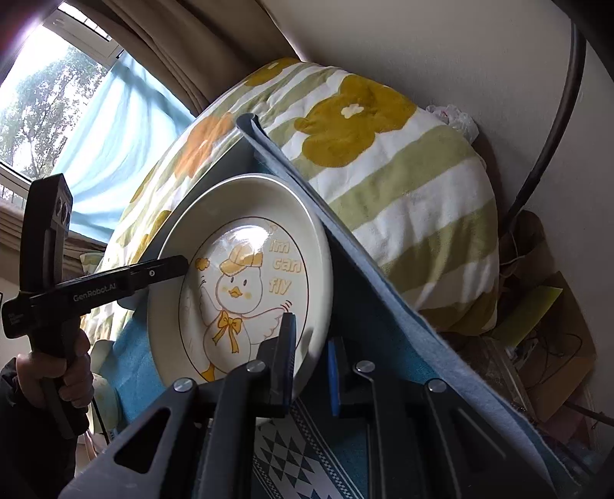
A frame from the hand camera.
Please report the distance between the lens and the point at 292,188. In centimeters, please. The point at 292,188 sits about 13.0 cm away.
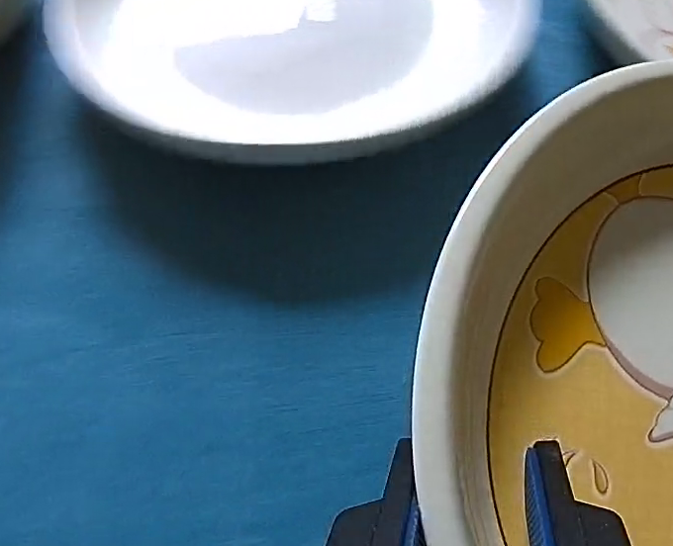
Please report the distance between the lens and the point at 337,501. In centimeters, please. The point at 337,501 sits about 17.0 cm away.
